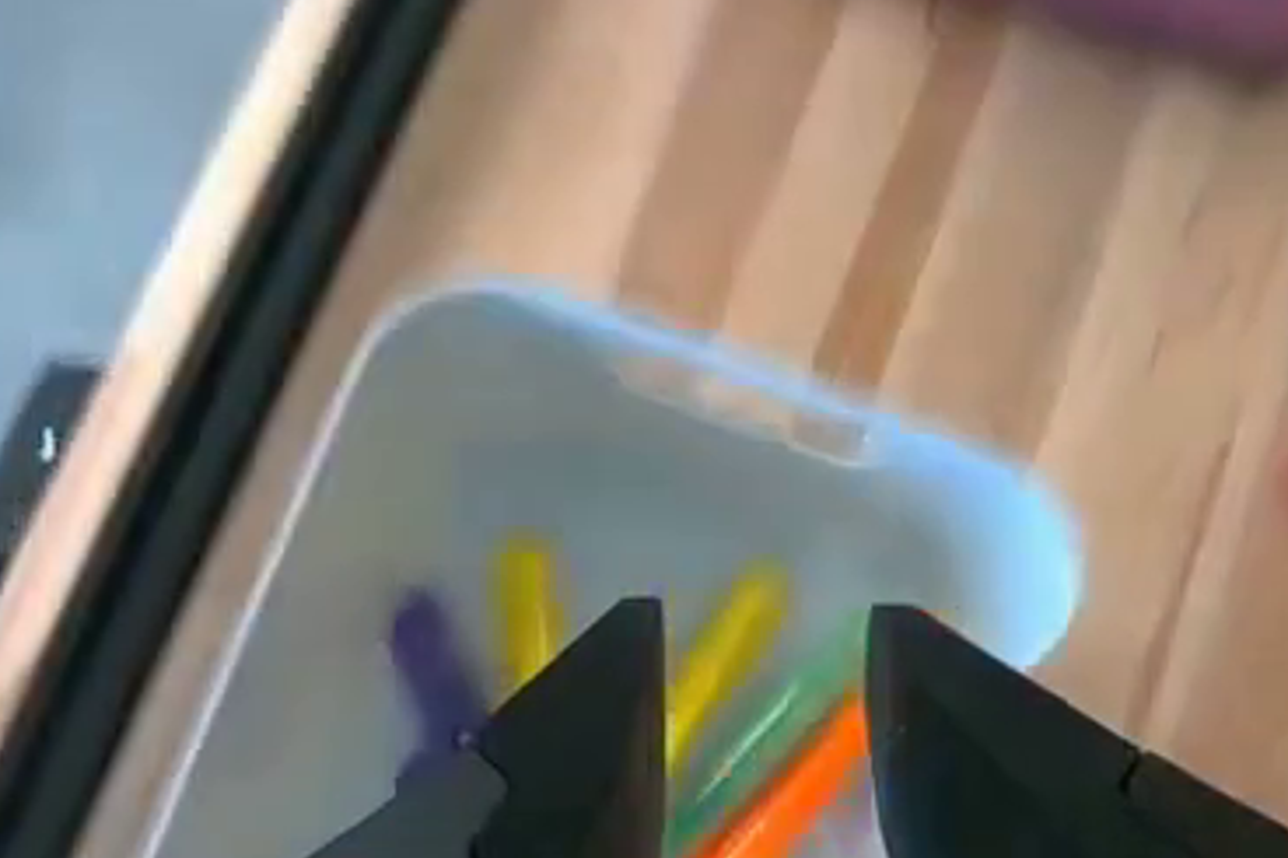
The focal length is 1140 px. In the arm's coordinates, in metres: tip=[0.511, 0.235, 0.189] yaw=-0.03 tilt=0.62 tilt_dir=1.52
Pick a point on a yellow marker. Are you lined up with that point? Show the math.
Yellow marker: at (733, 642)
Going straight down, the gripper lands at: (720, 733)
Error right in the picture ~ 0.002 m
Error up in the picture ~ 0.020 m
Picture right, in the arm's axes = (cos(yaw), sin(yaw)) = (cos(-0.03), sin(-0.03)) = (1.000, -0.030)
Picture up, in the arm's axes = (-sin(yaw), cos(yaw)) = (0.030, 1.000)
Move = error right * picture right + error up * picture up = 0.002 * (1.000, -0.030) + 0.020 * (0.030, 1.000) = (0.003, 0.020) m
Target = tip + move = (0.511, 0.235) + (0.003, 0.020) = (0.514, 0.255) m
Distance to move = sqrt(0.003**2 + 0.020**2) = 0.02022 m
Lined up (within 0.02 m)? 0.02022 >= 0.02, so no
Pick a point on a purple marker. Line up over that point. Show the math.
Purple marker: at (421, 635)
Going straight down, the gripper lands at: (720, 733)
Error right in the picture ~ -0.069 m
Error up in the picture ~ 0.021 m
Picture right, in the arm's axes = (cos(yaw), sin(yaw)) = (cos(-0.03), sin(-0.03)) = (1.000, -0.030)
Picture up, in the arm's axes = (-sin(yaw), cos(yaw)) = (0.030, 1.000)
Move = error right * picture right + error up * picture up = -0.069 * (1.000, -0.030) + 0.021 * (0.030, 1.000) = (-0.068, 0.023) m
Target = tip + move = (0.511, 0.235) + (-0.068, 0.023) = (0.443, 0.258) m
Distance to move = sqrt((-0.068)**2 + 0.023**2) = 0.072 m
Lined up before the move (within 0.02 m)? 0.072 >= 0.02, so no
